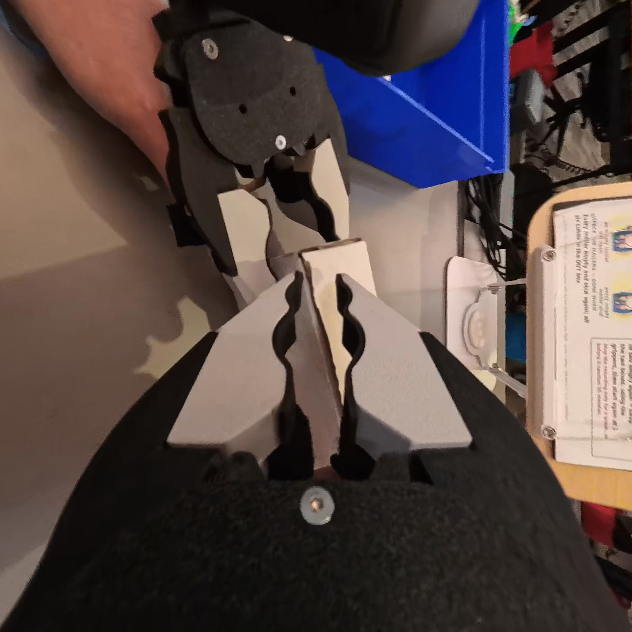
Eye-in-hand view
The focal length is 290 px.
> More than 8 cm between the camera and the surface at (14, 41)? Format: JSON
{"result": true}
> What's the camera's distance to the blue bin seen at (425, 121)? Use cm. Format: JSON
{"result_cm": 23.6}
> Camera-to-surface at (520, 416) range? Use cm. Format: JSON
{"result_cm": 218.5}
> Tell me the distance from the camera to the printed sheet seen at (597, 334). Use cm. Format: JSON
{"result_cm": 30.3}
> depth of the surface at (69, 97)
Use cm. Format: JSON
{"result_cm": 17.7}
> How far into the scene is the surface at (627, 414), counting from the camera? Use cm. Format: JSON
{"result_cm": 29.8}
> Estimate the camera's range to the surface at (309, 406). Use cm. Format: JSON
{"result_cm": 20.2}
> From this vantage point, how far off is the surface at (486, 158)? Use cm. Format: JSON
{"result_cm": 28.7}
